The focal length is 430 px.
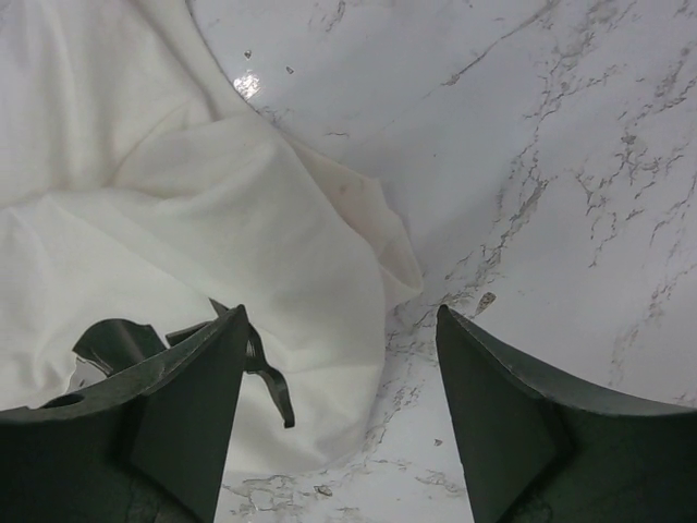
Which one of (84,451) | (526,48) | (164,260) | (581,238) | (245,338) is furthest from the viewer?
(581,238)

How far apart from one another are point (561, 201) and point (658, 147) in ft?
0.181

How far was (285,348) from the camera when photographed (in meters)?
0.212

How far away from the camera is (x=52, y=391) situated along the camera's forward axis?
23.1 centimetres

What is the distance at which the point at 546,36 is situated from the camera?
0.690ft

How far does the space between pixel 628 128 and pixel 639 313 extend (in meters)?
0.104

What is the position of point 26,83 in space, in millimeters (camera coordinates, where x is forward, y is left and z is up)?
(205, 156, 87)

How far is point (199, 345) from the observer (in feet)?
0.357

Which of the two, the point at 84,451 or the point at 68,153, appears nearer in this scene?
the point at 84,451

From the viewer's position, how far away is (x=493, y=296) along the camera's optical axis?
24.3 cm

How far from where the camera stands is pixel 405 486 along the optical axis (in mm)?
275

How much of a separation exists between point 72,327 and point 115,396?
177 millimetres

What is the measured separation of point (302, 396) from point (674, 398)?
0.734ft

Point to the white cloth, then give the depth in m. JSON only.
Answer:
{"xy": [164, 218], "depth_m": 0.153}

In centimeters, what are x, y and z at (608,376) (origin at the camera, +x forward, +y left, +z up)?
(25.2, -15.7, -6.8)

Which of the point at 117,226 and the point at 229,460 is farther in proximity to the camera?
the point at 229,460

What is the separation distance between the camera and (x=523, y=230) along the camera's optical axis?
234 mm

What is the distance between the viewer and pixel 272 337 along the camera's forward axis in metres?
0.211
